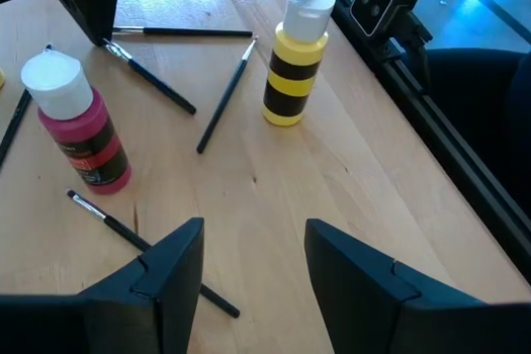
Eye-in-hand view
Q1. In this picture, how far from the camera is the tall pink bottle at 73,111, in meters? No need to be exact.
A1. 0.16

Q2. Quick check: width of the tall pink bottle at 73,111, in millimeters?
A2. 32

